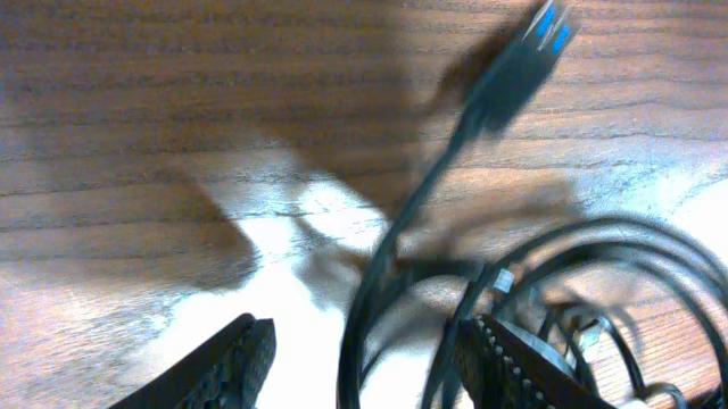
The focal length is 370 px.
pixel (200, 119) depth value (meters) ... 0.08
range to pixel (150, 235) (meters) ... 0.09
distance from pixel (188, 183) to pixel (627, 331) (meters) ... 0.22
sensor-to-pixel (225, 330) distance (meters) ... 0.08
